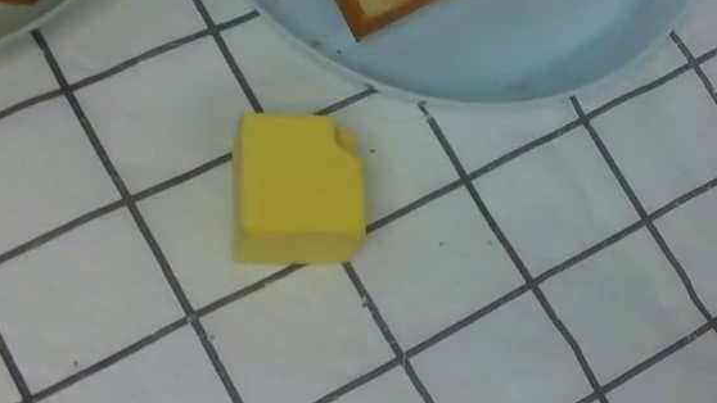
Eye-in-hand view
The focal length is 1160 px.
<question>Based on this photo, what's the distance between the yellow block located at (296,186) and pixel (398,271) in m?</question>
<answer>0.052 meters</answer>
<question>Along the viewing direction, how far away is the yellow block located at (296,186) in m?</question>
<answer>0.321 meters</answer>
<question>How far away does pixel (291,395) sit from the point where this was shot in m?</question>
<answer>0.338 meters</answer>
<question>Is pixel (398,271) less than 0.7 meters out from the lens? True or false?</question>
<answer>true</answer>
